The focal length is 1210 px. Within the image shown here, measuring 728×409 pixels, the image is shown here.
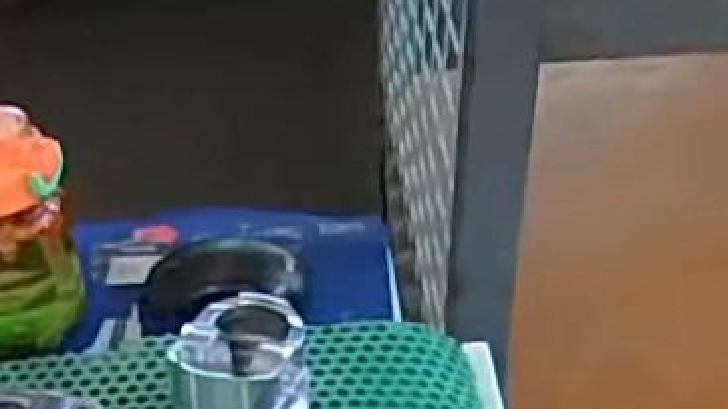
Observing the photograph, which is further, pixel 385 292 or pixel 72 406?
pixel 385 292

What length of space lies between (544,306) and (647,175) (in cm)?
22.3

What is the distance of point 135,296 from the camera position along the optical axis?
84.0 centimetres

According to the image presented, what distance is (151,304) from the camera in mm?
831

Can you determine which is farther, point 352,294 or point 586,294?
point 586,294

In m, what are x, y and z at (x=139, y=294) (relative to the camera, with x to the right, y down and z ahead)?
(-0.156, 0.063, 0.839)

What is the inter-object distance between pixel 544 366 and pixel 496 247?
0.458 metres

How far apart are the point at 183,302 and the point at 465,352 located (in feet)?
0.636

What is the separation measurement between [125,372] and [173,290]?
79 millimetres

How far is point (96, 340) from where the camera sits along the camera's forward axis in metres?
0.794

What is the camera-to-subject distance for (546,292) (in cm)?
139.9

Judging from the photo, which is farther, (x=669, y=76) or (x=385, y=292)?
(x=669, y=76)

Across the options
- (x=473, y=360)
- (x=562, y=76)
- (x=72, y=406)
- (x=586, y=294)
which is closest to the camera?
(x=72, y=406)

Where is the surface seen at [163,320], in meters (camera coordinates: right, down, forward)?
(-0.134, 0.078, 0.805)

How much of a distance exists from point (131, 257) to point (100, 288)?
50 millimetres

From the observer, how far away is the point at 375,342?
803 millimetres

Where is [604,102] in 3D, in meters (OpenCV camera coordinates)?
(0.294, -0.126, 1.534)

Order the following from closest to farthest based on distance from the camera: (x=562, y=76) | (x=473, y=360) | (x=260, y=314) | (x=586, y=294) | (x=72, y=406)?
(x=72, y=406)
(x=260, y=314)
(x=473, y=360)
(x=586, y=294)
(x=562, y=76)

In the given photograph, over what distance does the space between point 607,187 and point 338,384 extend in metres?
0.789

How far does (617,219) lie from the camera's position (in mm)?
1457

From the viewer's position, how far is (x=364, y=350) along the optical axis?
0.794 meters

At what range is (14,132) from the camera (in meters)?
0.720

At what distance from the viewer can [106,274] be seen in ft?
2.891
